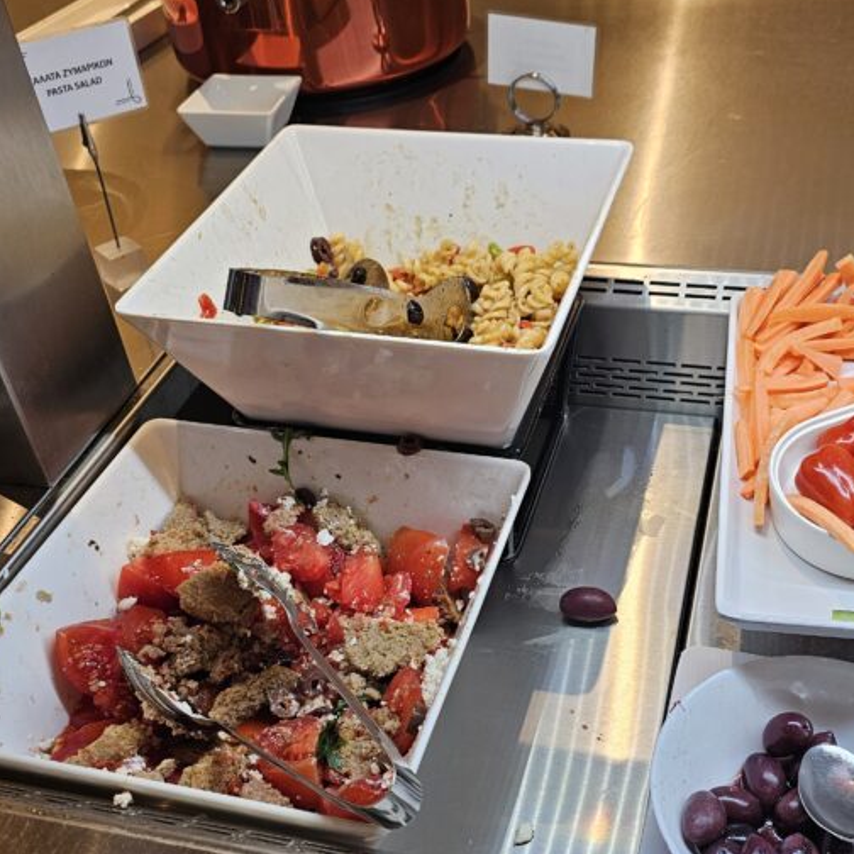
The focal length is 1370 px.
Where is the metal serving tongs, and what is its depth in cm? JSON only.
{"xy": [188, 714], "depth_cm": 61.6}
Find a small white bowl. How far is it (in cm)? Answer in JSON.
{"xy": [241, 107], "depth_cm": 107.4}
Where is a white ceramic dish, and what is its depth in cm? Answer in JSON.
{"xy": [131, 509], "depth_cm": 73.2}
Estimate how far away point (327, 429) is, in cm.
75.7
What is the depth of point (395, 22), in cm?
104.9
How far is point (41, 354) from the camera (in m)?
0.716
